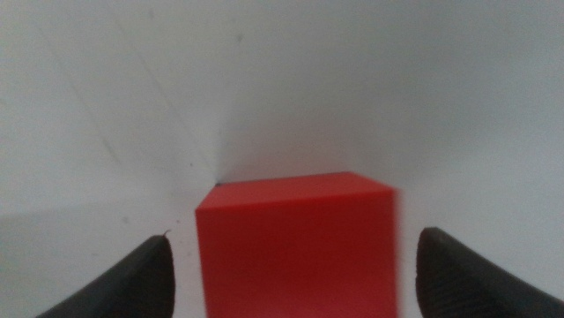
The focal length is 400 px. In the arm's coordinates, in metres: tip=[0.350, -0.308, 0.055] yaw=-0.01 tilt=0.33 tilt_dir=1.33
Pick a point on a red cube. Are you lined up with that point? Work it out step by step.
Red cube: at (295, 242)
Going straight down, the gripper lands at: (298, 257)
Gap right in the picture ≈ -0.002 m
Gap up in the picture ≈ 0.007 m
Picture right, in the arm's axes = (cos(yaw), sin(yaw)) = (cos(-0.01), sin(-0.01)) = (1.000, -0.010)
Picture up, in the arm's axes = (-sin(yaw), cos(yaw)) = (0.010, 1.000)
Move = gap right × picture right + gap up × picture up = -0.002 × (1.000, -0.010) + 0.007 × (0.010, 1.000) = (-0.002, 0.007) m
New position = tip + move = (0.350, -0.308) + (-0.002, 0.007) = (0.348, -0.301) m
Distance to move = √((-0.002)² + 0.007²) = 0.007 m
Lined up (within 0.02 m)? 0.007 < 0.02, so yes
